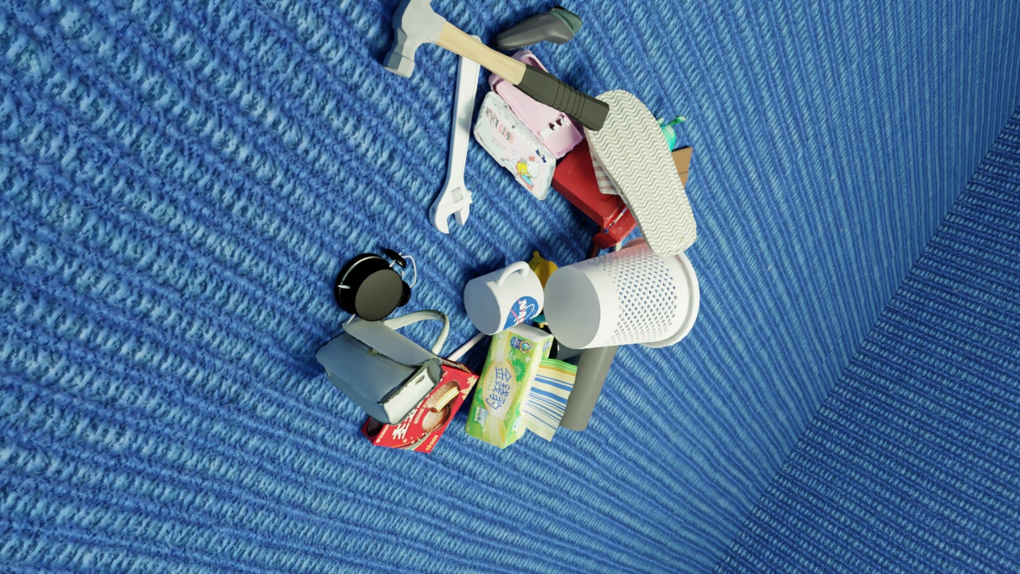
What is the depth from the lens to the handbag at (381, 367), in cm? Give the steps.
Opposite edges: (316, 359), (441, 359)
True span across the view ≈ 17.1 cm
Apparent span = 441 − 316 = 125 px
Focal length ≈ 730 px
Distance from the camera = focal length × true span ÷ apparent span = 730 × 17.1 ÷ 125 = 99.9 cm
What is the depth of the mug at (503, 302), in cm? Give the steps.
Opposite edges: (466, 313), (540, 283)
True span across the view ≈ 12.5 cm
Apparent span = √((540 − 466)² + (313 − 283)²) = 80 px
Distance from the camera = focal length × true span ÷ apparent span = 730 × 12.5 ÷ 80 = 114.1 cm
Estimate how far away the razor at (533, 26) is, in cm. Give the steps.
Opposite edges: (497, 49), (577, 15)
True span across the view ≈ 11.9 cm
Apparent span = √((577 − 497)² + (49 − 15)²) = 87 px
Distance from the camera = focal length × true span ÷ apparent span = 730 × 11.9 ÷ 87 = 99.9 cm
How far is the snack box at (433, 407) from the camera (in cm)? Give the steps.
Opposite edges: (377, 446), (474, 372)
True span across the view ≈ 19.1 cm
Apparent span = √((474 − 377)² + (446 − 372)²) = 122 px
Distance from the camera = focal length × true span ÷ apparent span = 730 × 19.1 ÷ 122 = 114.3 cm
